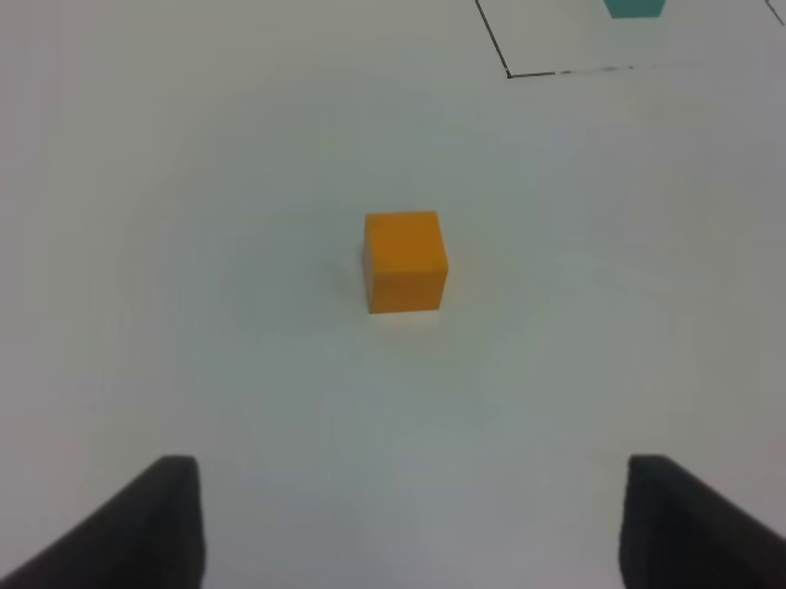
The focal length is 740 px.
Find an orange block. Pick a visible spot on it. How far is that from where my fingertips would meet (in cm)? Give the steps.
Where the fingertips would meet: at (420, 480), depth ≈ 12.4 cm
Orange block: at (405, 260), depth ≈ 38.5 cm
Forward = object depth - fingertip depth = 38.5 - 12.4 = 26.1 cm
Right of the fingertips ≈ 0.0 cm
Down from the fingertips ≈ -5.0 cm
Straight-line distance = √(forward² + right² + down²) = √(26.1² + 0.0² + (-5.0)²) = 26.6 cm
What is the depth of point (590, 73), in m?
0.55
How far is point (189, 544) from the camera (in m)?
0.11
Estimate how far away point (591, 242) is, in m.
0.46
